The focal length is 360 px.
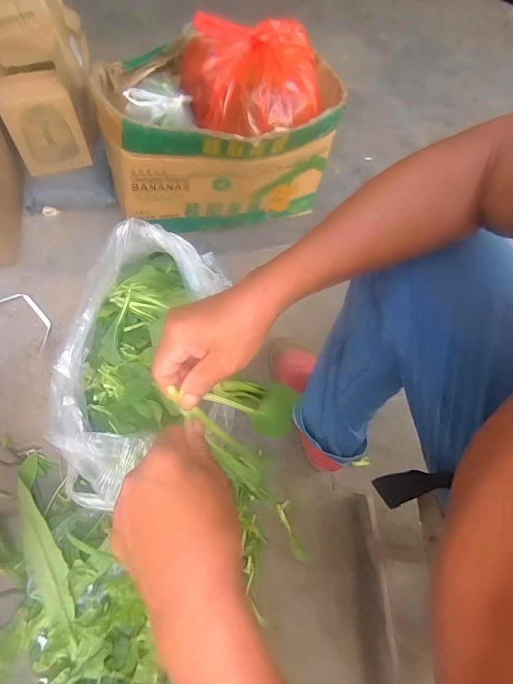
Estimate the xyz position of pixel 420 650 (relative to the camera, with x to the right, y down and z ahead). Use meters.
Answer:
(0.221, 0.424, 0.606)

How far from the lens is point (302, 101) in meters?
0.609

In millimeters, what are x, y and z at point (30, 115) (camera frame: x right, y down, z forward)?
(-464, -465, 621)

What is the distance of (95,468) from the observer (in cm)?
46.0

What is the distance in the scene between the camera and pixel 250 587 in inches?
22.12

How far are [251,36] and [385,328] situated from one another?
0.595 meters

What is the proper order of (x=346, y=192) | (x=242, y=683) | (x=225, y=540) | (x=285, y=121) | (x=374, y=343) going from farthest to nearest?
(x=346, y=192) → (x=285, y=121) → (x=374, y=343) → (x=225, y=540) → (x=242, y=683)

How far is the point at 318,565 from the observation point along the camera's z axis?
0.592m

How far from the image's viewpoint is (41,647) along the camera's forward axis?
46.4 cm

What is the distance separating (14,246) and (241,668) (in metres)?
0.758

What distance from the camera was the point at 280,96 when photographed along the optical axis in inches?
22.83

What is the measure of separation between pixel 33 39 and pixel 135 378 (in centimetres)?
77.8

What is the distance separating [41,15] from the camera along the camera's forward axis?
623mm

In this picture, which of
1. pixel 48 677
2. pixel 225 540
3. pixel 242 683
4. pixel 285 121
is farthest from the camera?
pixel 285 121

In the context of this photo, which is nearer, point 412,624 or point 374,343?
point 374,343

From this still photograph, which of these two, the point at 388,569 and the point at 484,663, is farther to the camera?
the point at 388,569

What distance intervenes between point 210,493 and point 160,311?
388 millimetres

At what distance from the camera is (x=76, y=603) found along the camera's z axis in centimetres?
48.5

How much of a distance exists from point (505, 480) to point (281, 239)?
0.718m

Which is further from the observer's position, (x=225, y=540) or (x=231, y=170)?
(x=231, y=170)

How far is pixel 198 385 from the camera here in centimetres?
28.0

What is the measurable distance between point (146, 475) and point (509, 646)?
0.205 meters

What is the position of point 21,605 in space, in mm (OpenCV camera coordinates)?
(-316, 341, 488)
